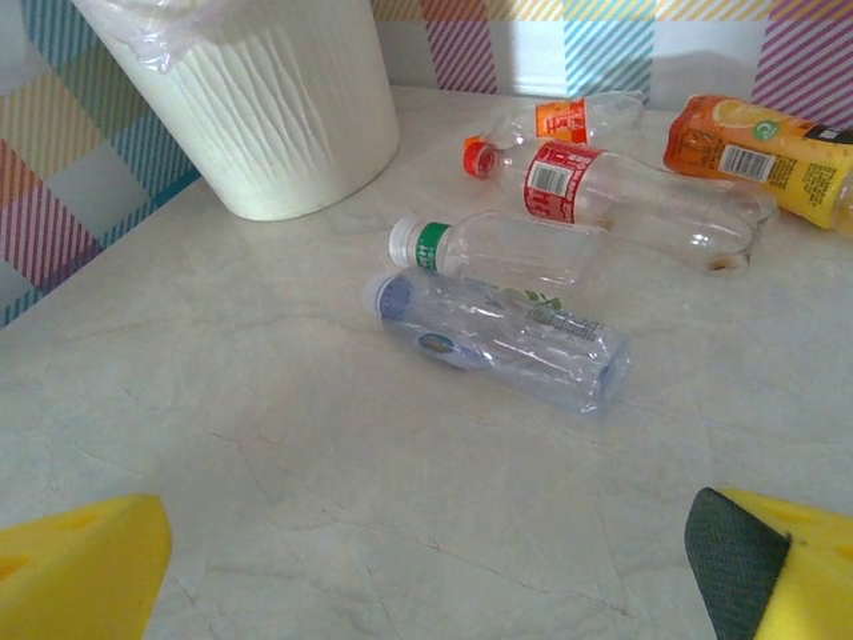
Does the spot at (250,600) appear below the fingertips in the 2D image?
Yes
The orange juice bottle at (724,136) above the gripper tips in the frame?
Yes
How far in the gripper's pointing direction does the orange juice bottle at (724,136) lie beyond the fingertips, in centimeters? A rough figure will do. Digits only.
32
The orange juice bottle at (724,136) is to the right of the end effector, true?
Yes
